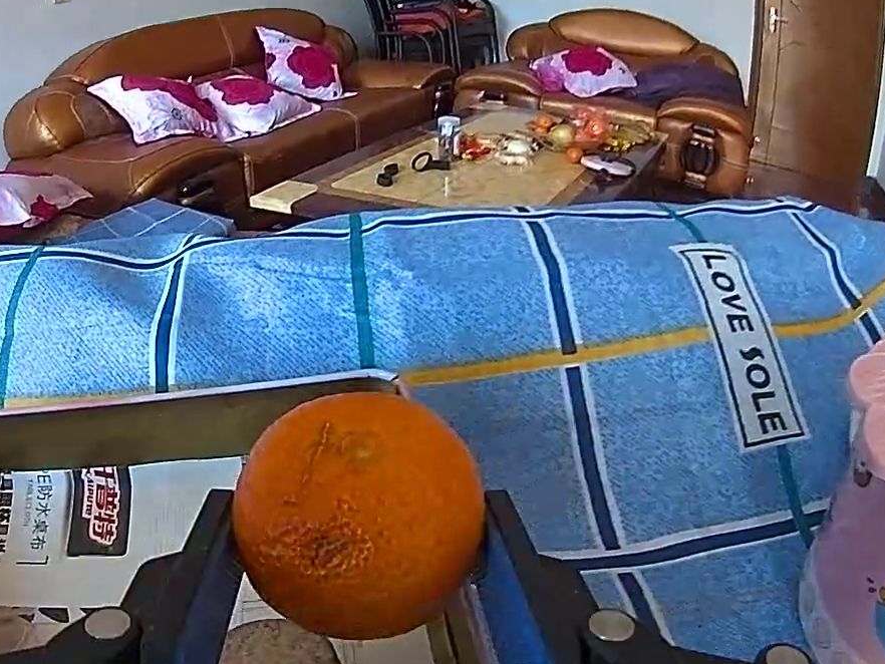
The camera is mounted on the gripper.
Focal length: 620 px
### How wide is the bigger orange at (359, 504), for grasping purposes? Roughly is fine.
My estimate is 43 mm.

